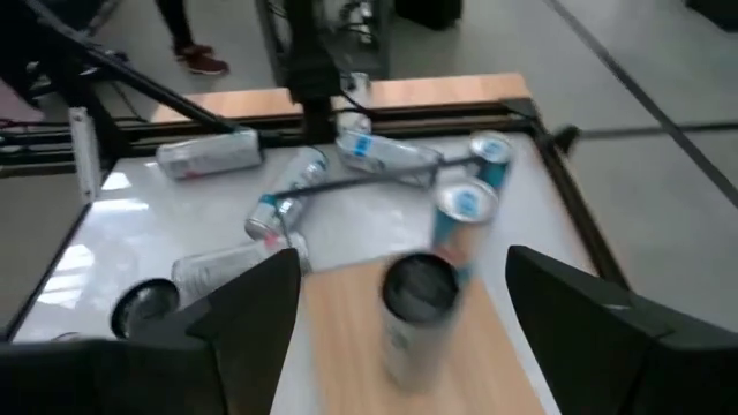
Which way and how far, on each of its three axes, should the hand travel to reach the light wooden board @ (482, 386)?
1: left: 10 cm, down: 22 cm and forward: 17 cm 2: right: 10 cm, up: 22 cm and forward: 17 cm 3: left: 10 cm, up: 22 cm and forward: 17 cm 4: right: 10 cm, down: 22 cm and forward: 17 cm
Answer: 4
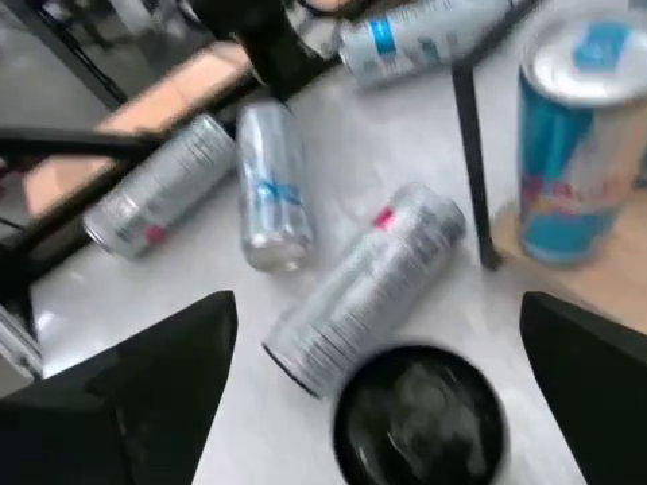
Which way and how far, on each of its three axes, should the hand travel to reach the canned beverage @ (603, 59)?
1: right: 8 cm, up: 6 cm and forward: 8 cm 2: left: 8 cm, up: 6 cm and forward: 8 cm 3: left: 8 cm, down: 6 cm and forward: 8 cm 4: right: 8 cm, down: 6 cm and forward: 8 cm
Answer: 1
